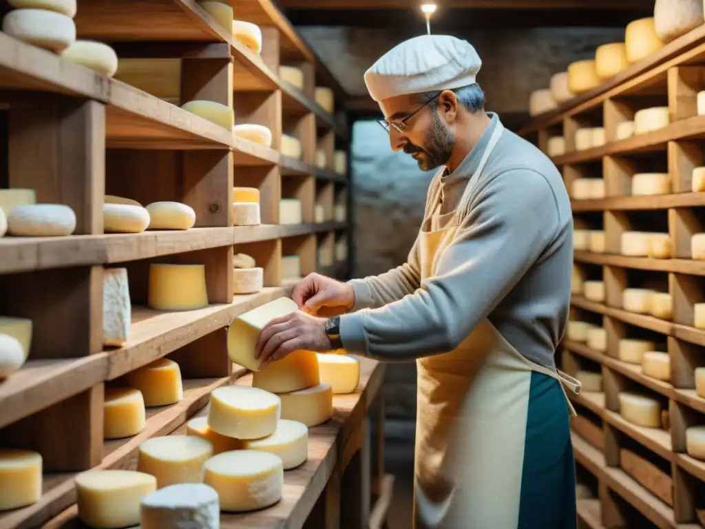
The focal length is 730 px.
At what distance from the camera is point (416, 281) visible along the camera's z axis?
2.46 meters

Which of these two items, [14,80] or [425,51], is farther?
[425,51]

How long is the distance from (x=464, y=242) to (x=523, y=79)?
3773 millimetres

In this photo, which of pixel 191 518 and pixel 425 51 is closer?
pixel 191 518

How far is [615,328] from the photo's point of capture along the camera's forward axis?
148 inches

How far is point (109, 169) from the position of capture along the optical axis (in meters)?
2.41

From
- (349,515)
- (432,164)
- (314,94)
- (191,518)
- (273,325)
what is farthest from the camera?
(314,94)

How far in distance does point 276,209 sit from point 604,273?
1814mm

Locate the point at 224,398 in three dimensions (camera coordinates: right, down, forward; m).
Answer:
(-0.29, 0.30, 1.63)

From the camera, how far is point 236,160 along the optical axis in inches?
115

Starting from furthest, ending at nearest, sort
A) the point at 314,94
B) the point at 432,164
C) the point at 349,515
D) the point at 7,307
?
the point at 314,94 → the point at 349,515 → the point at 432,164 → the point at 7,307

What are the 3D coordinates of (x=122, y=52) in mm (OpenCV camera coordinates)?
(-742, -684, 2342)

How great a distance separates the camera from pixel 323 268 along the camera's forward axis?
445cm

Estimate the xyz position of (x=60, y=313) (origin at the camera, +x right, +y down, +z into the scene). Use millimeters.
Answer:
(-583, 98, 1450)

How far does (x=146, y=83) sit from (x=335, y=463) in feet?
4.74

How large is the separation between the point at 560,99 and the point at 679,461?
230 centimetres

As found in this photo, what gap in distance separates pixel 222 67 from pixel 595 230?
2.90 metres

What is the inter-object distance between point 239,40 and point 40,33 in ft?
4.67

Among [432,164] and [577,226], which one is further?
[577,226]

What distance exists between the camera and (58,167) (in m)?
1.45

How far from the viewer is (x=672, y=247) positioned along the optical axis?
9.91 ft

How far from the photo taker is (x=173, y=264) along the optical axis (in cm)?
228

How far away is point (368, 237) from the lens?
225 inches
